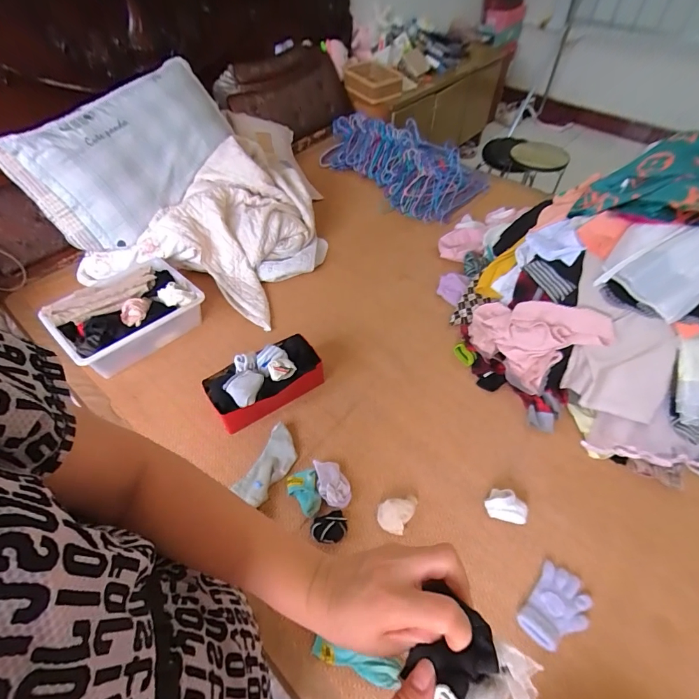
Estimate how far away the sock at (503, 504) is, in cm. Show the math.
Edges: (484, 507), (527, 507)
Actual size: about 9.4 cm
Apparent size = 527 - 484 = 43 px
Focal length: about 380 px
Distance from the camera = focal length * actual size / apparent size = 380 * 9.4 / 43 = 83.1 cm
